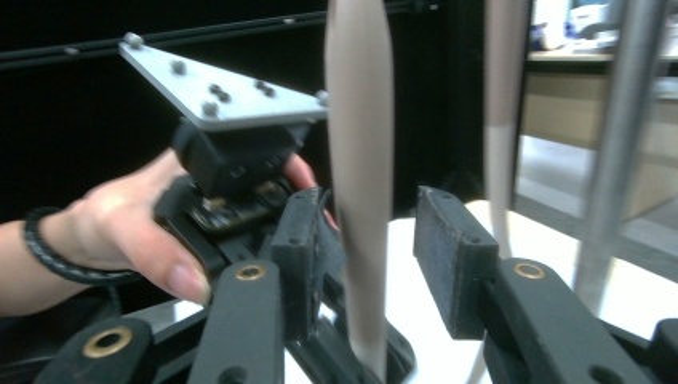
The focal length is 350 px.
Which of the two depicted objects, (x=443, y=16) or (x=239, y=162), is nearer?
(x=239, y=162)

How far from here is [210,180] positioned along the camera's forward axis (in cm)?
16.1

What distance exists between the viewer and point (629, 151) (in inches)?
6.18

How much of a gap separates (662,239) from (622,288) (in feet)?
4.676

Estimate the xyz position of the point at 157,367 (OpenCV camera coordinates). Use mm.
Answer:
(-34, 33, 64)

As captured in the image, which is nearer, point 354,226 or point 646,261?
point 354,226

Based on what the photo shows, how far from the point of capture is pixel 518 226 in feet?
1.925

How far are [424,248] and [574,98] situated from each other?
64.96 inches

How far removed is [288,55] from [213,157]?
2.947 feet

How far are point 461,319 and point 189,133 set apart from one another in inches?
5.20

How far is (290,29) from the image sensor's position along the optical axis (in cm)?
95.2

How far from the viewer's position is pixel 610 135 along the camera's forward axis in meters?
0.159

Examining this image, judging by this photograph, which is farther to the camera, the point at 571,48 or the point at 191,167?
the point at 571,48

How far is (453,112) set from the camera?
1.351 meters

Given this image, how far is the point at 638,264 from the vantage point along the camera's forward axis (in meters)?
1.334

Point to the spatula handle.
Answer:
(360,144)

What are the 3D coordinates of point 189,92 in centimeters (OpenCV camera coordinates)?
(-6.1, -4.1, 14.3)

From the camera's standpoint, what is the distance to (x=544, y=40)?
143.8cm
